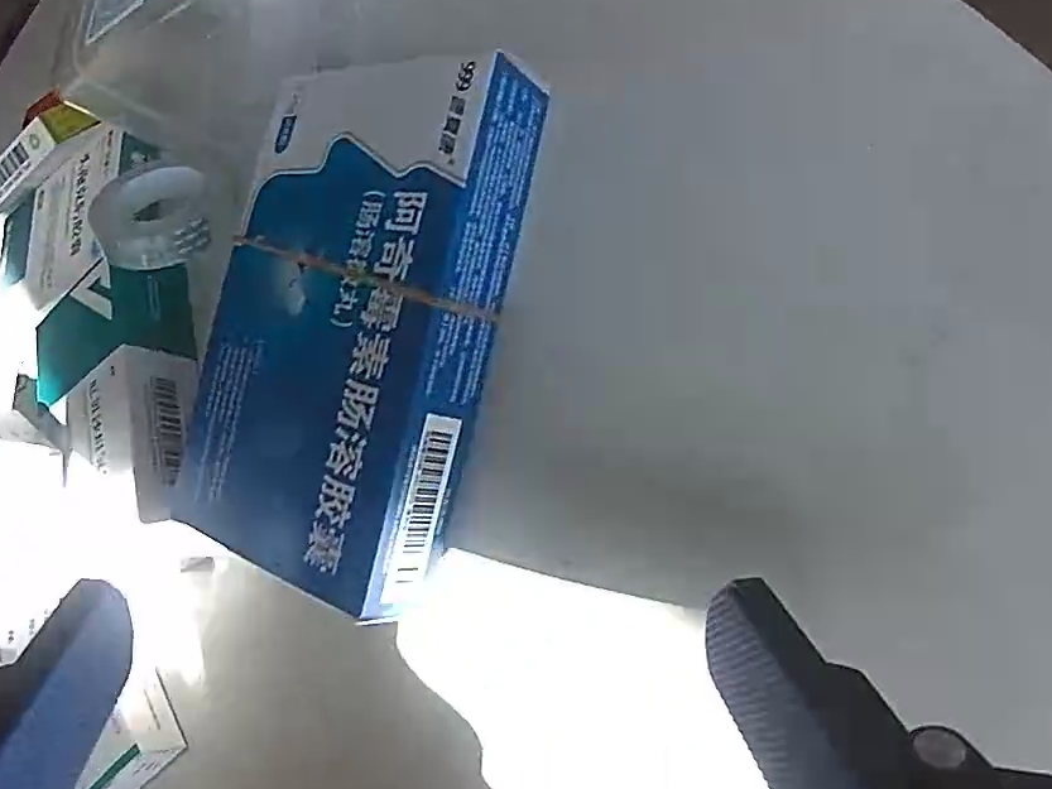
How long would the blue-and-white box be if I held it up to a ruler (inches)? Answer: approx. 4.9in
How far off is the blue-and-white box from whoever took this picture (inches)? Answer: approx. 6.6in
